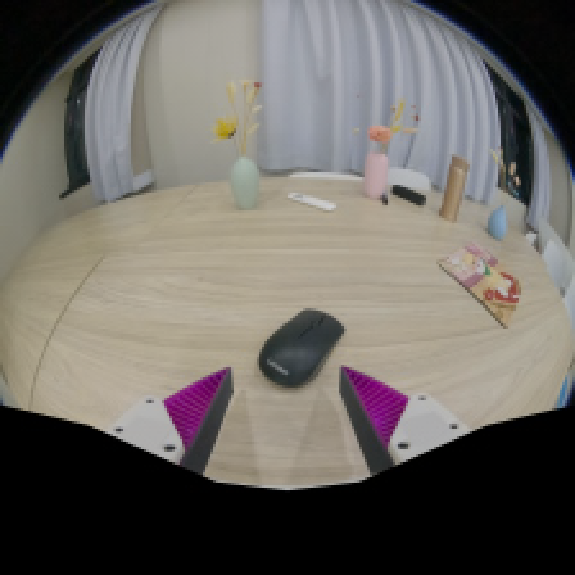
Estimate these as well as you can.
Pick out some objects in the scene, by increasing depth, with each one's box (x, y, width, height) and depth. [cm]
1. black computer mouse: [259, 308, 85, 80]; 20.9 cm
2. yellow flower: [213, 118, 26, 23]; 38.4 cm
3. brown bottle: [439, 157, 31, 64]; 43.2 cm
4. pink flower: [367, 126, 26, 18]; 45.1 cm
5. green vase: [231, 157, 28, 53]; 46.8 cm
6. pink vase: [365, 151, 23, 47]; 53.9 cm
7. white remote control: [288, 193, 48, 17]; 55.0 cm
8. black case: [393, 185, 33, 20]; 64.1 cm
9. white chair: [388, 167, 43, 26]; 107.0 cm

